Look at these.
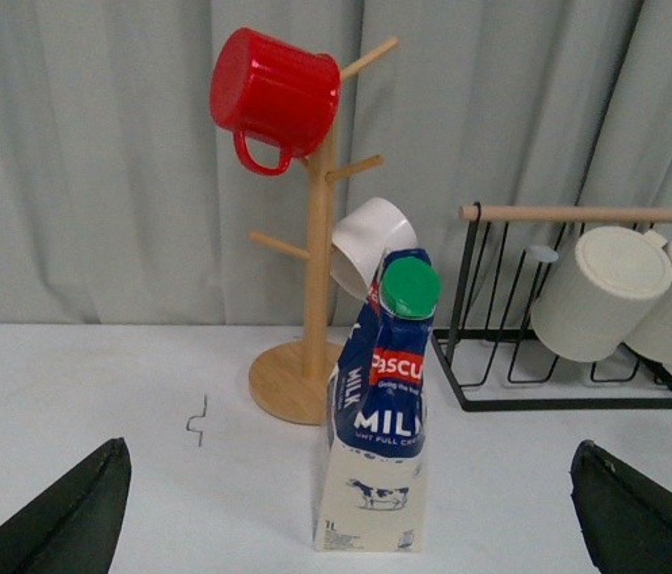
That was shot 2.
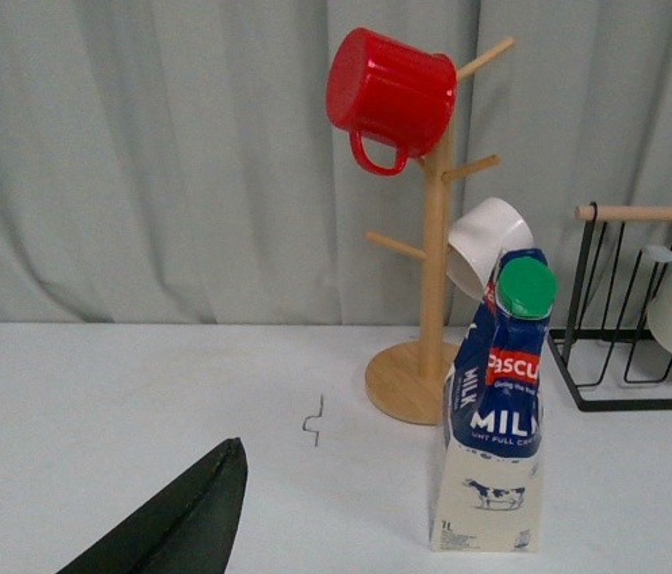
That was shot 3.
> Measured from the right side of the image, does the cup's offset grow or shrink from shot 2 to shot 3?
shrink
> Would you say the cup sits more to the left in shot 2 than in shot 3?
yes
